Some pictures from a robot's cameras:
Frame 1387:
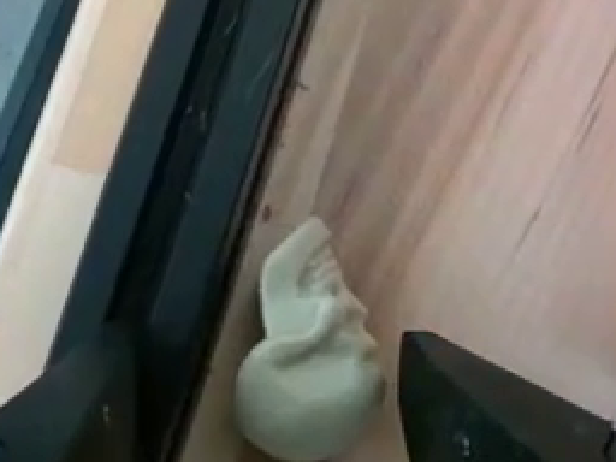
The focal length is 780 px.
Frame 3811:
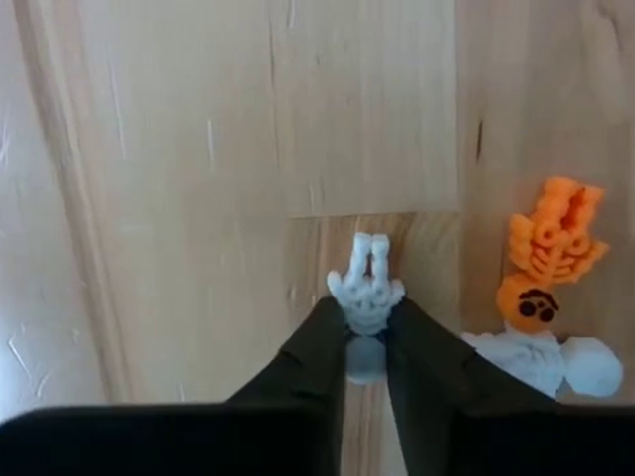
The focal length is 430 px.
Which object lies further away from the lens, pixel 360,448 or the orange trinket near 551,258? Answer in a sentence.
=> Between the orange trinket near 551,258 and pixel 360,448, the one that lies farther from the camera is pixel 360,448.
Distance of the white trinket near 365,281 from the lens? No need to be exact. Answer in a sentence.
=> Along the camera's viewing axis, the white trinket near 365,281 is 4 in out.
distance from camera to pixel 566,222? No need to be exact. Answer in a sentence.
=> Pixel 566,222 sits 4 in from the camera.
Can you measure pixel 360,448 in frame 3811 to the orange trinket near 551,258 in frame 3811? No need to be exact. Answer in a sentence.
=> A string stretched from pixel 360,448 in frame 3811 to the orange trinket near 551,258 in frame 3811 would measure 3 in.
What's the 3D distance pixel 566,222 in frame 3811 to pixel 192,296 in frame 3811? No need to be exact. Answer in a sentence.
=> The estimated distance from pixel 192,296 in frame 3811 to pixel 566,222 in frame 3811 is 4 in.
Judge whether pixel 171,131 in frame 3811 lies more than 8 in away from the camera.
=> No
